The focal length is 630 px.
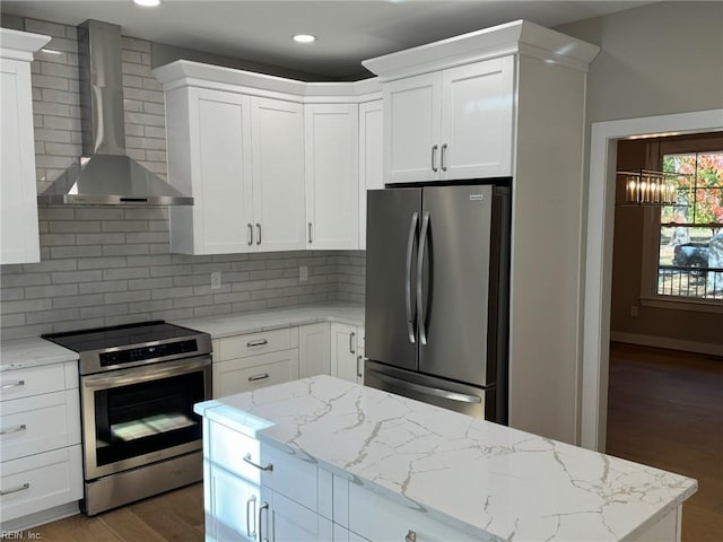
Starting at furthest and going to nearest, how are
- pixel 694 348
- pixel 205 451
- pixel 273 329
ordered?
pixel 694 348
pixel 273 329
pixel 205 451

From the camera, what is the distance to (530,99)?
320cm

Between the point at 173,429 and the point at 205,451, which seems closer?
the point at 205,451

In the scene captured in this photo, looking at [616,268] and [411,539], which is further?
[616,268]

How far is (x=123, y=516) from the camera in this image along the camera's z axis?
11.0 feet

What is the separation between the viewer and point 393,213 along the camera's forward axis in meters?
3.53

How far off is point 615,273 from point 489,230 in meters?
5.32

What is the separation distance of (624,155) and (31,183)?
6.49 m

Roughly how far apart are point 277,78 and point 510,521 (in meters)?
3.45

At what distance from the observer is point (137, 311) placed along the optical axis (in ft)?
13.3

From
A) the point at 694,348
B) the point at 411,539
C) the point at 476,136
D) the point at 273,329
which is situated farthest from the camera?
the point at 694,348

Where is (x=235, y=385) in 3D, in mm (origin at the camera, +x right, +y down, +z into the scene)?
(-786, 715, 3951)

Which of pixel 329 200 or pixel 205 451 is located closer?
pixel 205 451

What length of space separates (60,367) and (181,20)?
2.01 m

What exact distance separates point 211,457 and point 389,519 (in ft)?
3.07

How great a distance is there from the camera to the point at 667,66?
10.6 ft

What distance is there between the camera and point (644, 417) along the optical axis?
198 inches

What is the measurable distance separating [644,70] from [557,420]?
1.96 meters

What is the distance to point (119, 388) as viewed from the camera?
3.41 m

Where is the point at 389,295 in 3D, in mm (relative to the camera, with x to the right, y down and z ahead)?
(157, 138, 3592)

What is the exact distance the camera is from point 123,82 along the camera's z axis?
3.90 metres

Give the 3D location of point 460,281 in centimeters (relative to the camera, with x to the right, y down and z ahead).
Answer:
(51, 5, 324)

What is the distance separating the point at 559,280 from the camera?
3516mm
